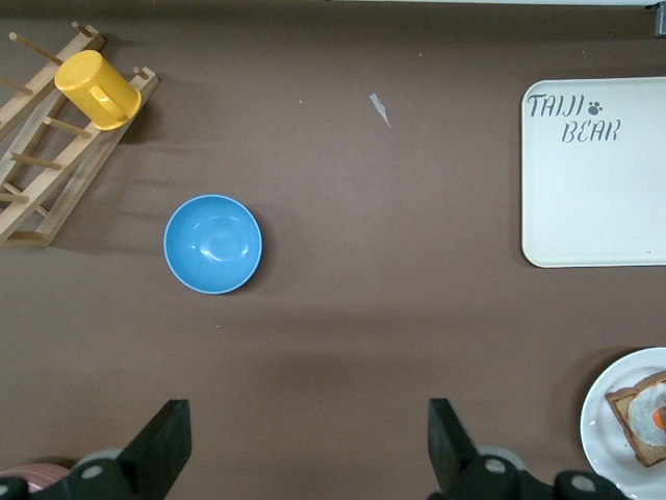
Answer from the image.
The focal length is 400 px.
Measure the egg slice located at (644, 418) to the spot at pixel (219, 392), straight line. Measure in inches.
23.9 in

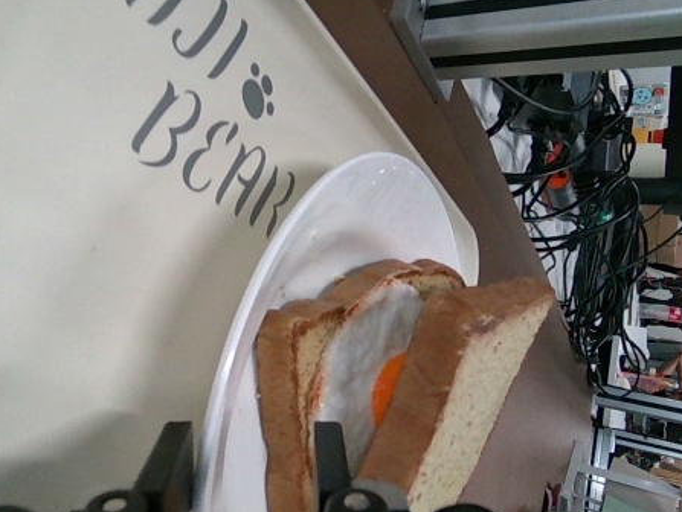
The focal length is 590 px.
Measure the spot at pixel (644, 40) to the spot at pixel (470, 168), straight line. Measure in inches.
6.6 in

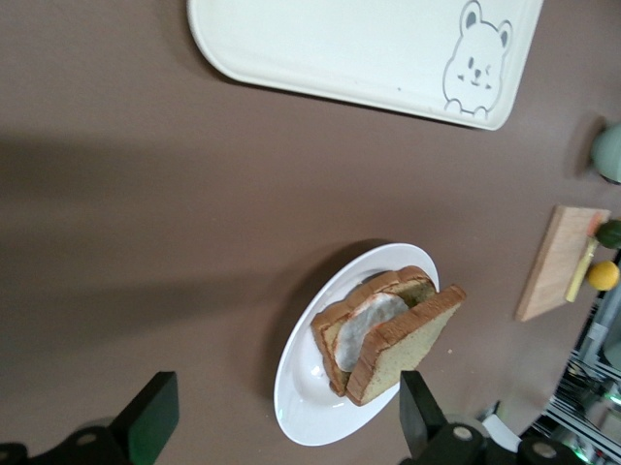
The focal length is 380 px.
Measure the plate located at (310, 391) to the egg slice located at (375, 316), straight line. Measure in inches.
4.0 in

